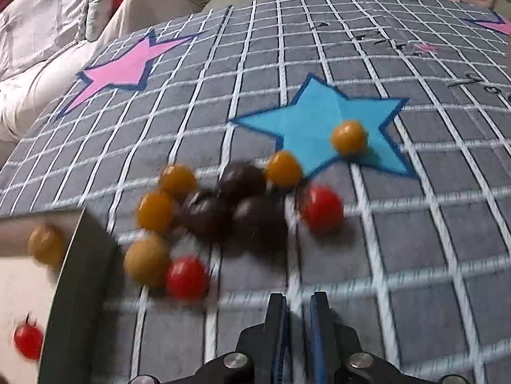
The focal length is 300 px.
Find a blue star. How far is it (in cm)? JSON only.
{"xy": [303, 125], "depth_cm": 19.6}
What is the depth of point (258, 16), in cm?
35.4
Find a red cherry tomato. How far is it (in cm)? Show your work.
Position in the image: (186, 275)
Edges: (187, 256), (187, 300)
Apparent size = 300 - 256 = 44 px
Real size ≈ 2.0 cm
Distance = focal length · real size / apparent size = 300 · 2.0 / 44 = 13.6 cm
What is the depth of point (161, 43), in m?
0.347
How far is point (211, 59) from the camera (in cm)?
28.0
